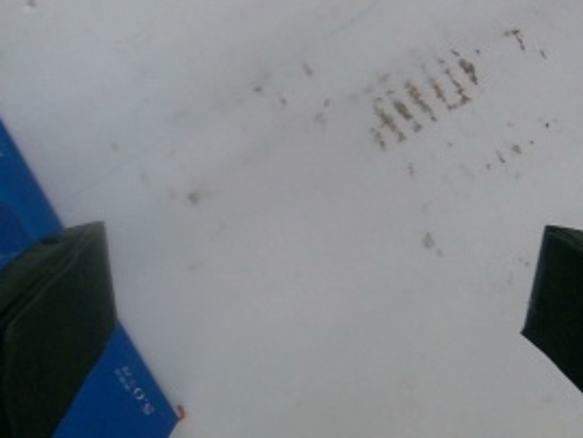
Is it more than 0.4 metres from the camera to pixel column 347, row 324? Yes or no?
no
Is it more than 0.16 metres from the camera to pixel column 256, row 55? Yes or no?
yes
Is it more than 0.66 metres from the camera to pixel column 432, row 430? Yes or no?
no
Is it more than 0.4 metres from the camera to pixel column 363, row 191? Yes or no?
no
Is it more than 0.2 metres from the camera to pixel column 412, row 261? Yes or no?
yes
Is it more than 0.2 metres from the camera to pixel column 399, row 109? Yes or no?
yes
